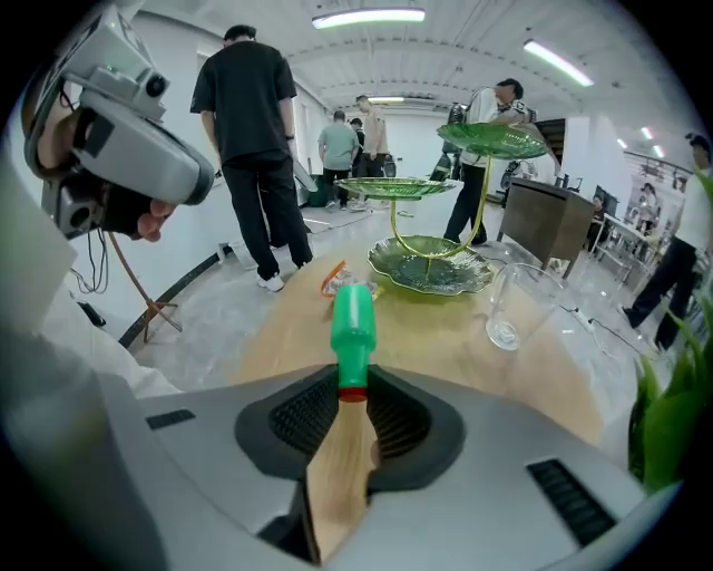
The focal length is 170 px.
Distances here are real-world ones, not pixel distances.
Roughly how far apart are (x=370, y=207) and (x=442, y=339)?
3010mm

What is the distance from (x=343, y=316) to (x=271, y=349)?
0.162m

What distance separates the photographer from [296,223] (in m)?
1.017

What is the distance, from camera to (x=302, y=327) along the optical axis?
24.7 centimetres

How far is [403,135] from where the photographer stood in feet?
11.430

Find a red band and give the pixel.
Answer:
[352,394]

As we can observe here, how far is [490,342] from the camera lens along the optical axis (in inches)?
7.67

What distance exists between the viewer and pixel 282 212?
3.086 feet

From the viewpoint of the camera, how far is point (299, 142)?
2.937 meters

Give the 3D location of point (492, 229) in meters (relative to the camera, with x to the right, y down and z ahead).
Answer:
(1.947, -0.786, 1.921)

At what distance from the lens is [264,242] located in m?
0.945

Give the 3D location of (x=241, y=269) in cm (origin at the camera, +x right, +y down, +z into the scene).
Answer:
(-107.0, -14.2, 138.6)

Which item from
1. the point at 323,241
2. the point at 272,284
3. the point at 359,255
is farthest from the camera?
the point at 323,241

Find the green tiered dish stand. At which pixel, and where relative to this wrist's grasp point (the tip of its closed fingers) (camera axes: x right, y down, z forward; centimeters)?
(430, 269), offset (16.7, -8.6, 23.3)

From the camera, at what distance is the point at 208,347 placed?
0.723m

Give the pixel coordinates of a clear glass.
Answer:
(515, 307)

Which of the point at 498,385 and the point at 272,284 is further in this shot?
the point at 272,284

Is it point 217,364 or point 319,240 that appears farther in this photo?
point 319,240

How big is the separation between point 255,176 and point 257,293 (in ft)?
2.479

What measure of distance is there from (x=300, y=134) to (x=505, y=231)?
4237 mm
